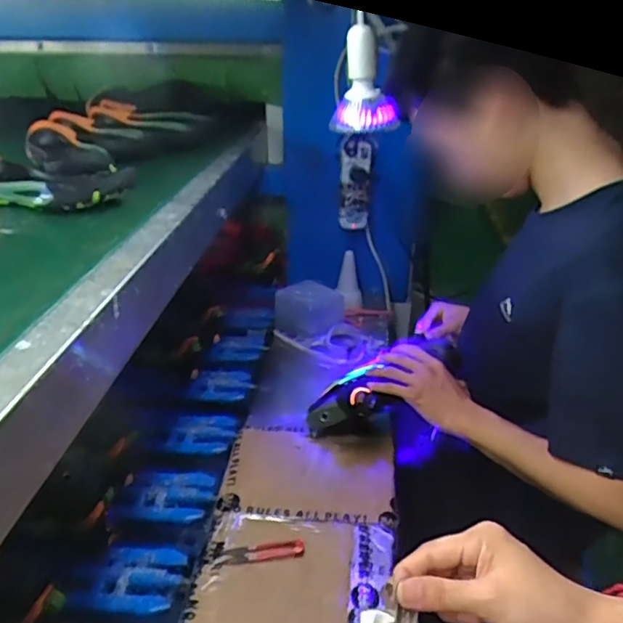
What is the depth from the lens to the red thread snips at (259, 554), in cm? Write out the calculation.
Edges: (214, 559), (305, 547)
Real span across the view ≈ 11.2 cm
Span in the image = √((305 - 214)² + (559 - 547)²) = 92 px
Focal length ≈ 580 px
Distance = focal length × real span / span in the image = 580 × 11.2 / 92 = 70.6 cm
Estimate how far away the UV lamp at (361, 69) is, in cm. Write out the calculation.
Edges: (363, 21), (340, 133)
Real span across the view ≈ 15.0 cm
Span in the image = √((363 - 340)² + (133 - 21)²) = 114 px
Distance = focal length × real span / span in the image = 580 × 15.0 / 114 = 76.3 cm
